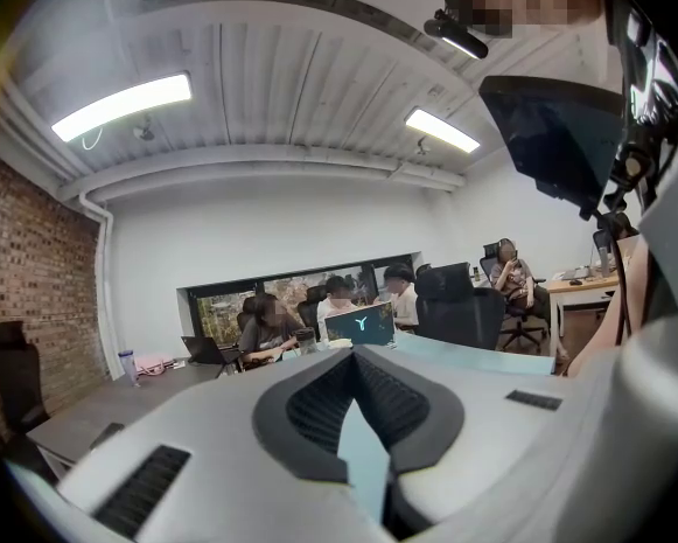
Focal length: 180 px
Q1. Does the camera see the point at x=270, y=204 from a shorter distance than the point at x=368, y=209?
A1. Yes.

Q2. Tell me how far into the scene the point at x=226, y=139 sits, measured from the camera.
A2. About 1.43 m.

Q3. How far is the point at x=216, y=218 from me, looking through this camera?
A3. About 1.73 m.

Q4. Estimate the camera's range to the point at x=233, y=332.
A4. About 1.93 m.

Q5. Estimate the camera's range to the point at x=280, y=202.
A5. About 2.03 m.

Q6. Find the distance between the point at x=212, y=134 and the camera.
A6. About 1.30 m.

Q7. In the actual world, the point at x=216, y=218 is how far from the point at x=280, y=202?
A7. About 0.79 m.

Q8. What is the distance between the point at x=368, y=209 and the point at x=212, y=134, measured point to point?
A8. About 2.19 m.

